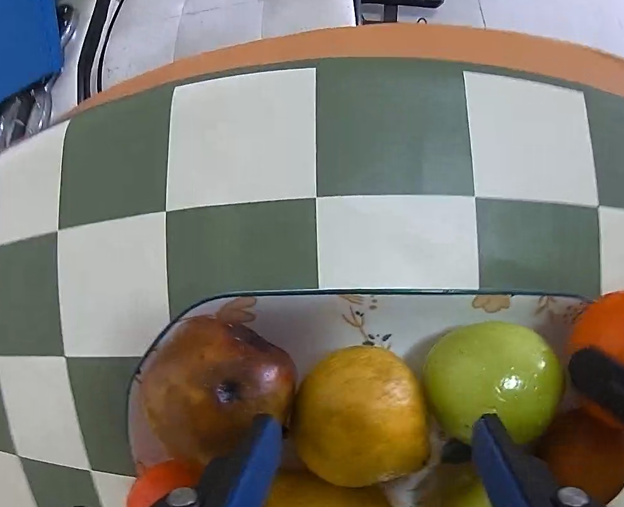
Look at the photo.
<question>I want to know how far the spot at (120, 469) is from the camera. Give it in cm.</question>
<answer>19.4 centimeters</answer>
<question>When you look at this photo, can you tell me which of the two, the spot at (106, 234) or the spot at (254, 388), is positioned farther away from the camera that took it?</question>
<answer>The spot at (106, 234)</answer>
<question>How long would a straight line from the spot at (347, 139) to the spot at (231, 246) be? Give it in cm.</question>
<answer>8.0 centimeters</answer>
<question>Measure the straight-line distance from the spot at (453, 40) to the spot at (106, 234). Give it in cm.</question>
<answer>22.8 centimeters</answer>
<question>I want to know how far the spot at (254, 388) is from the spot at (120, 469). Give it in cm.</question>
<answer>15.1 centimeters</answer>
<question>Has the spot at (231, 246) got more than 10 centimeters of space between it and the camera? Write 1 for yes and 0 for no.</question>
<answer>1</answer>
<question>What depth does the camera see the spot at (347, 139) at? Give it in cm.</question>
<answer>19.4 centimeters</answer>
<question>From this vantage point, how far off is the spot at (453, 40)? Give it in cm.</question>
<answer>19.5 centimeters</answer>
